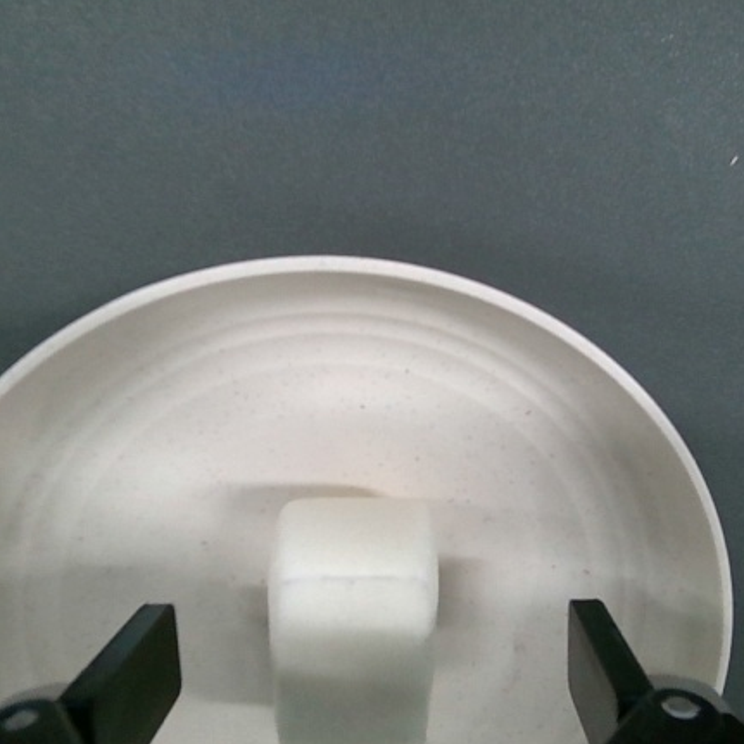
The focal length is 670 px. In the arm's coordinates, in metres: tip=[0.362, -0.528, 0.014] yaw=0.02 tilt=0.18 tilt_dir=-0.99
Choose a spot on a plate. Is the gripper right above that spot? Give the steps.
Plate: at (551, 420)
Spot straight below the gripper: (375, 645)
Error right in the image ≈ 0.047 m
Error up in the image ≈ 0.052 m
Image right, in the arm's axes = (cos(yaw), sin(yaw)) = (cos(0.02), sin(0.02)) = (1.000, 0.020)
Image up, in the arm's axes = (-sin(yaw), cos(yaw)) = (-0.020, 1.000)
Move = error right * image right + error up * image up = 0.047 * (1.000, 0.020) + 0.052 * (-0.020, 1.000) = (0.046, 0.053) m
Goal = tip + move = (0.362, -0.528) + (0.046, 0.053) = (0.408, -0.475) m
Length of the move = sqrt(0.046^2 + 0.053^2) = 0.070 m
Lined up (within 0.02 m)? 0.070 >= 0.02, so no
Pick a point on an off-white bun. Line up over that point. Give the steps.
Off-white bun: at (353, 575)
Spot straight below the gripper: (375, 645)
Error right in the image ≈ -0.004 m
Error up in the image ≈ 0.028 m
Image right, in the arm's axes = (cos(yaw), sin(yaw)) = (cos(0.02), sin(0.02)) = (1.000, 0.020)
Image up, in the arm's axes = (-sin(yaw), cos(yaw)) = (-0.020, 1.000)
Move = error right * image right + error up * image up = -0.004 * (1.000, 0.020) + 0.028 * (-0.020, 1.000) = (-0.005, 0.028) m
Goal = tip + move = (0.362, -0.528) + (-0.005, 0.028) = (0.357, -0.500) m
Length of the move = sqrt((-0.005)^2 + 0.028^2) = 0.028 m
Already lined up (within 0.02 m)? 0.028 >= 0.02, so no
